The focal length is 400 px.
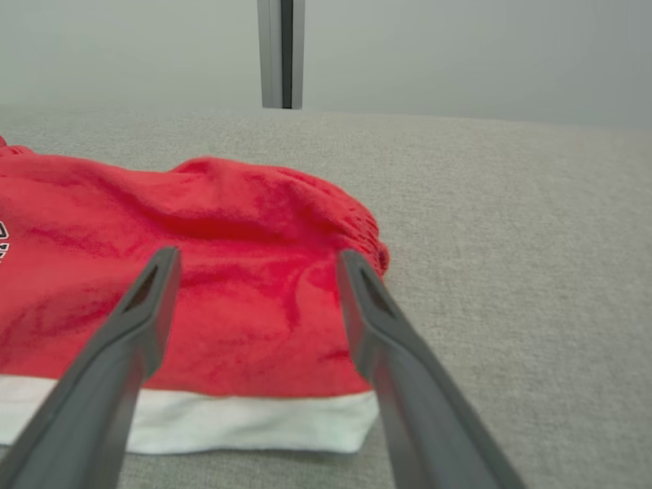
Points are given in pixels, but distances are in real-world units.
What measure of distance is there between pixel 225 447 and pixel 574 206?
24.4 centimetres

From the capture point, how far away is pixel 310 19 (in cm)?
60.5

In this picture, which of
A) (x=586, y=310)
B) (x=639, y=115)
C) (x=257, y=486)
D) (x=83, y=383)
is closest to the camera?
(x=83, y=383)

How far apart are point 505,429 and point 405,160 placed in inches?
7.75

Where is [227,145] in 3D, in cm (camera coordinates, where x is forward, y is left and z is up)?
(30.9, 7.8, 7.9)

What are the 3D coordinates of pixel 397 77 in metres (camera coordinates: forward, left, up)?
(0.650, -0.110, 0.265)

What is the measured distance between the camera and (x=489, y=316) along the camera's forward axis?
19.0 centimetres

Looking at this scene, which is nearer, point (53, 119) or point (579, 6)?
point (53, 119)

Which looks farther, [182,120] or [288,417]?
[182,120]

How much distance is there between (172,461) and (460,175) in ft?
0.80

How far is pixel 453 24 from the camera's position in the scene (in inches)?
23.61

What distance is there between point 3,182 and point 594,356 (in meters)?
0.29

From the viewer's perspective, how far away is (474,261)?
218 mm

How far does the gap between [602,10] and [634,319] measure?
0.56 m

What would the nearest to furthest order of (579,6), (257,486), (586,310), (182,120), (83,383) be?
(83,383), (257,486), (586,310), (182,120), (579,6)

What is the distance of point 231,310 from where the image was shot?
0.499ft

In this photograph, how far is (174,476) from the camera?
0.13 meters

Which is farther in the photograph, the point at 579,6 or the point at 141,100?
the point at 141,100

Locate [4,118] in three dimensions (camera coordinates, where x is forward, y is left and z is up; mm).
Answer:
(358, 327, 130)

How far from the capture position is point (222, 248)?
0.582 ft

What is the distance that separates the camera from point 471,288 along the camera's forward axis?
0.665 feet

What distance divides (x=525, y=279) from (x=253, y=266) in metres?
0.13

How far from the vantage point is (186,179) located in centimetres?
18.8
